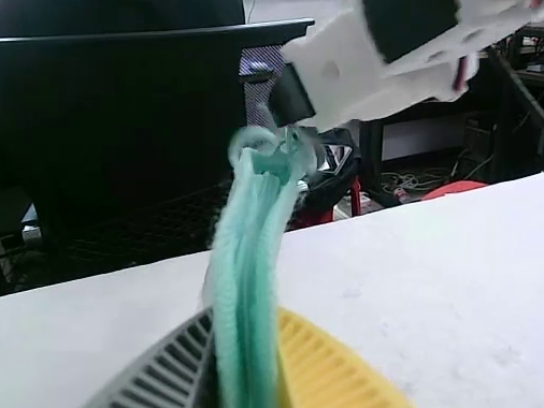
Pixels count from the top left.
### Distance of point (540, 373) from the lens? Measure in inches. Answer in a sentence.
By my estimate, point (540, 373) is 13 inches from the camera.

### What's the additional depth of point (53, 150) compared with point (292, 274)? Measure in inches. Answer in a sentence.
Subtracting the depth of point (292, 274) from that of point (53, 150) gives 9 inches.

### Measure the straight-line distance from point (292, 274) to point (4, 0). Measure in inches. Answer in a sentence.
The Euclidean distance from point (292, 274) to point (4, 0) measures 19 inches.

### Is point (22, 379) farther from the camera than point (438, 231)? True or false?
false

